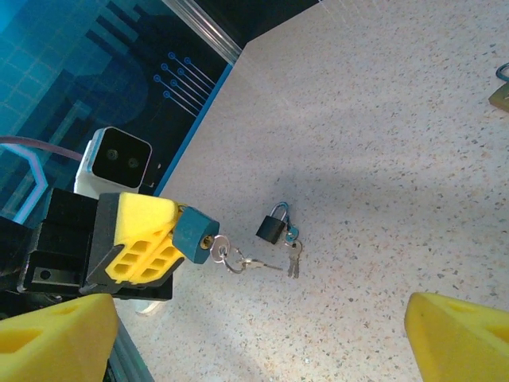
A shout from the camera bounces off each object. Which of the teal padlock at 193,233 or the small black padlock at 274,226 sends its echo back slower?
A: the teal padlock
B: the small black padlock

B: the small black padlock

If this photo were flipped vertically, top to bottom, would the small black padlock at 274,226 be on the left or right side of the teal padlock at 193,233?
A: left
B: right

B: right

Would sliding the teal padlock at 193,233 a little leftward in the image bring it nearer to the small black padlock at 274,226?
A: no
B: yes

A: no

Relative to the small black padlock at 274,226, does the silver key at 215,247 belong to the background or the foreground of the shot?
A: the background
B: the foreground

B: the foreground

